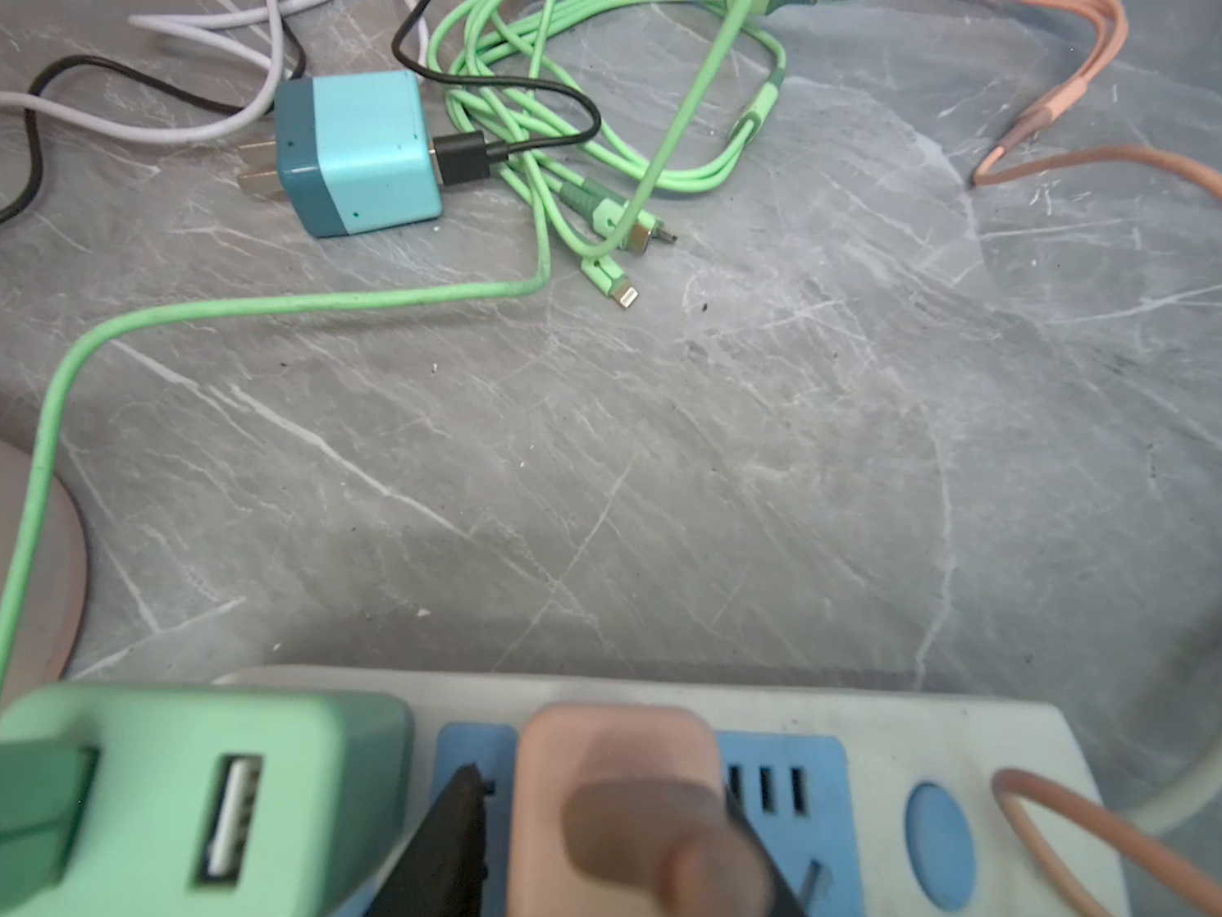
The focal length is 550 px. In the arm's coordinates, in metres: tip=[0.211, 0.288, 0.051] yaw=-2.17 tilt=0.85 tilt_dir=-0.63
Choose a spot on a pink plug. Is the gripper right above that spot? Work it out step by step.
Pink plug: pixel (625, 741)
Where the gripper would land: (577, 790)
Error right in the image ≈ 0.007 m
Error up in the image ≈ 0.008 m
Image right, in the arm's axes = (cos(yaw), sin(yaw)) = (cos(-2.17), sin(-2.17)) = (-0.564, -0.826)
Image up, in the arm's axes = (-sin(yaw), cos(yaw)) = (0.826, -0.564)
Move = error right · image right + error up · image up = 0.007 · (-0.564, -0.826) + 0.008 · (0.826, -0.564) = (0.003, -0.010) m
New position = tip + move = (0.211, 0.288) + (0.003, -0.010) = (0.214, 0.278) m
Length of the move = √(0.003² + (-0.010)²) = 0.010 m
Lined up (within 0.02 m)? 0.010 < 0.02, so yes
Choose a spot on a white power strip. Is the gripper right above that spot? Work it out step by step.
White power strip: pixel (1025, 741)
Where the gripper would land: (577, 790)
Error right in the image ≈ 0.095 m
Error up in the image ≈ 0.006 m
Image right, in the arm's axes = (cos(yaw), sin(yaw)) = (cos(-2.17), sin(-2.17)) = (-0.564, -0.826)
Image up, in the arm's axes = (-sin(yaw), cos(yaw)) = (0.826, -0.564)
Move = error right · image right + error up · image up = 0.095 · (-0.564, -0.826) + 0.006 · (0.826, -0.564) = (-0.049, -0.082) m
New position = tip + move = (0.211, 0.288) + (-0.049, -0.082) = (0.162, 0.206) m
Length of the move = √((-0.049)² + (-0.082)²) = 0.096 m
Lined up (within 0.02 m)? 0.096 ≥ 0.02, so no
